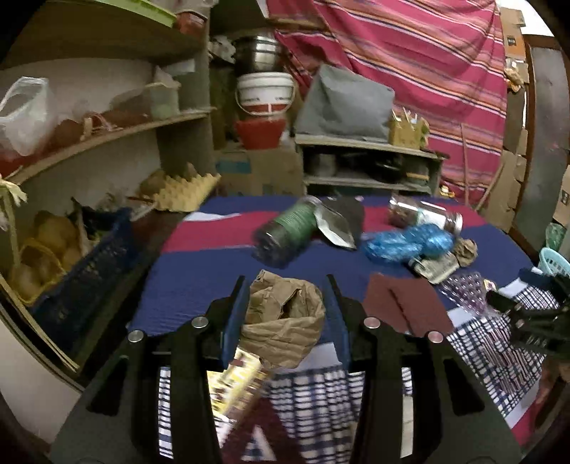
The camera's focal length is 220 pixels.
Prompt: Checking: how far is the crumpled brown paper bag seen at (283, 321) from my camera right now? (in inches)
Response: 3.9in

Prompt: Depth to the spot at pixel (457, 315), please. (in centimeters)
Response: 19.9cm

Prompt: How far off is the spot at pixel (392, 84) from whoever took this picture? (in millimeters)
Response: 1018mm

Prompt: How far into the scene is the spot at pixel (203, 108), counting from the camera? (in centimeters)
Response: 72.3cm

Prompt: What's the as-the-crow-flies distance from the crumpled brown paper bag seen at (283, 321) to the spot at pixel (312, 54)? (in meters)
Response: 1.395m

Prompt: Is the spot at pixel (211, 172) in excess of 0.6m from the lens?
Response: Yes

